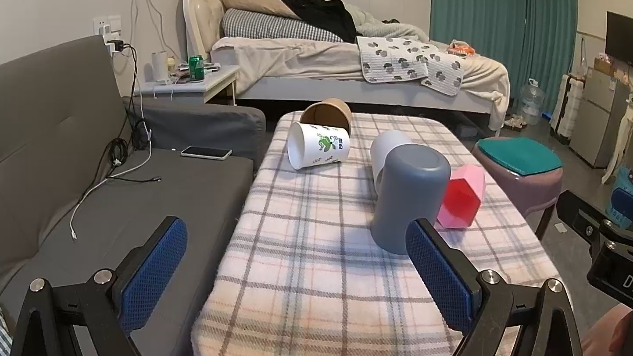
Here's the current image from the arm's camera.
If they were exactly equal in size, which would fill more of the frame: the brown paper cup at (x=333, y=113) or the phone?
The brown paper cup.
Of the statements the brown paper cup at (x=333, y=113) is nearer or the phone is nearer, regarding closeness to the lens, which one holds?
The brown paper cup is nearer.
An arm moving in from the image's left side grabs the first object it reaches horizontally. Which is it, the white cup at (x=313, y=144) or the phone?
The phone.
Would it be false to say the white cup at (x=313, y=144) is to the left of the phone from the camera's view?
Yes.
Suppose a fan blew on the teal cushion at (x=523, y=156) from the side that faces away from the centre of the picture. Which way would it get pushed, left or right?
Left.
